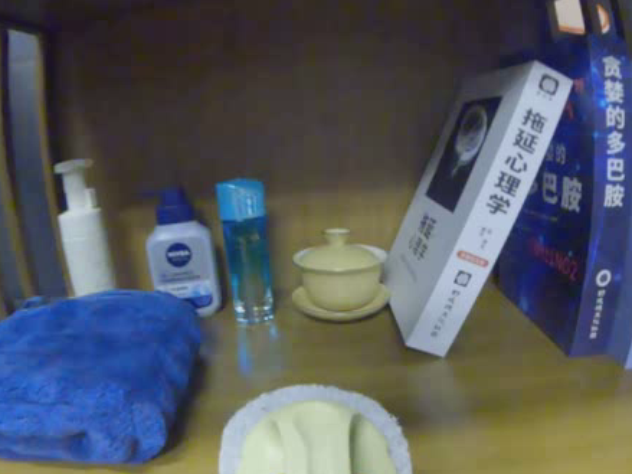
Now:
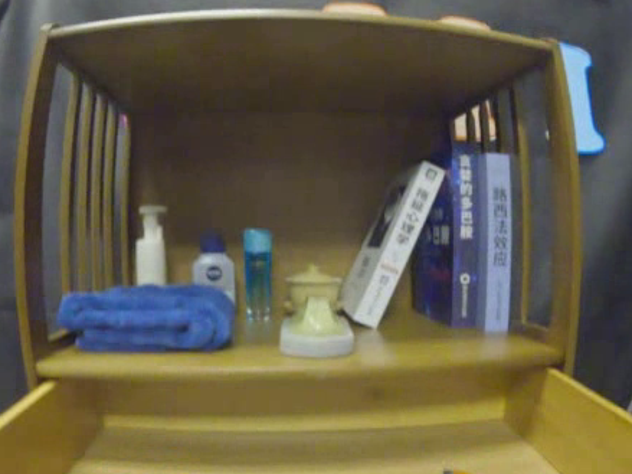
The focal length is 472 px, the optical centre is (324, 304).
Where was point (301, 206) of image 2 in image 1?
[317, 131]
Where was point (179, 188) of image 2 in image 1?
[123, 120]
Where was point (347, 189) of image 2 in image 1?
[394, 97]
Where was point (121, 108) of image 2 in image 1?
[15, 25]
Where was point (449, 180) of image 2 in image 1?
[584, 99]
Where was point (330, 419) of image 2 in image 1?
out of view
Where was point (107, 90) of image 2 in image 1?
out of view
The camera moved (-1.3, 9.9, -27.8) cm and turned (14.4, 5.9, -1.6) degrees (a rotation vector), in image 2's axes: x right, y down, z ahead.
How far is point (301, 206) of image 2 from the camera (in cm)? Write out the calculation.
In image 1: (317, 131)
Lens distortion: too large to triangulate
Depth ≈ 75.0 cm
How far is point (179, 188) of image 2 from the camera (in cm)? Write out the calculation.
In image 1: (123, 120)
Lens distortion: too large to triangulate
Depth ≈ 72.0 cm
